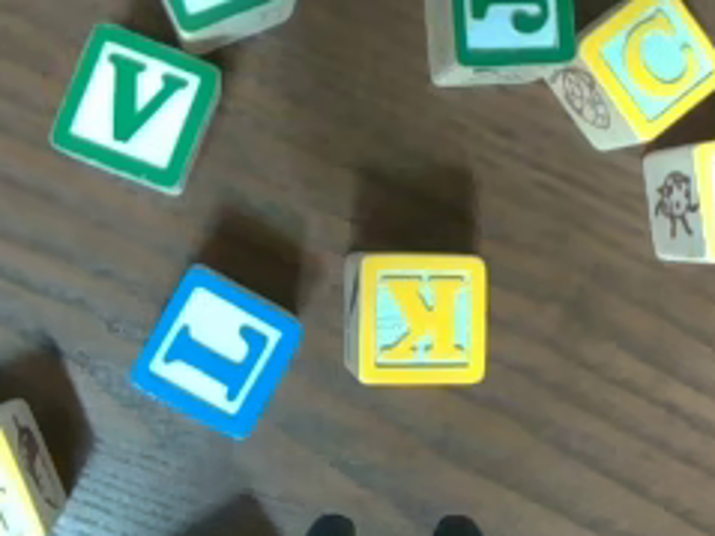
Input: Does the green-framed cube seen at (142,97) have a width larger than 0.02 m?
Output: yes
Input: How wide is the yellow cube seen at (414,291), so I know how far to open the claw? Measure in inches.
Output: 1.3
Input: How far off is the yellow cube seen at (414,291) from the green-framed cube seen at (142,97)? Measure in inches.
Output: 3.0
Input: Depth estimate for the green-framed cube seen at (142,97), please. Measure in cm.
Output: 21.8
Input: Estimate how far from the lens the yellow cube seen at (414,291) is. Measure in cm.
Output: 22.8
